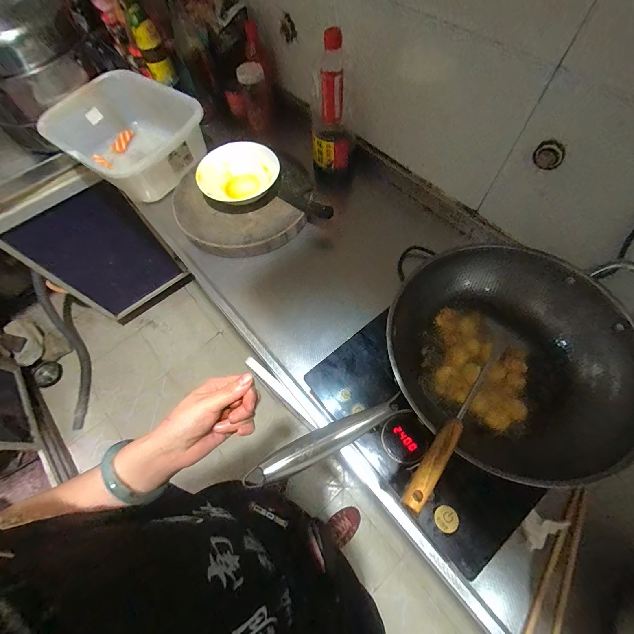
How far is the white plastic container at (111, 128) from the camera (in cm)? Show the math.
Endpoints: (62, 99), (179, 181)
True span ≈ 39.0 cm
Span in pixels = sqrt((179 - 62)^2 + (181 - 99)^2) = 143 px
Focal length ≈ 310 px
Depth = focal length * true span / span in pixels = 310 * 39.0 / 143 = 84.5 cm
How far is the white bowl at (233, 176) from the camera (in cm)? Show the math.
Endpoints: (195, 172), (280, 172)
True span ≈ 20.2 cm
Span in pixels = 280 - 195 = 85 px
Depth = focal length * true span / span in pixels = 310 * 20.2 / 85 = 73.7 cm
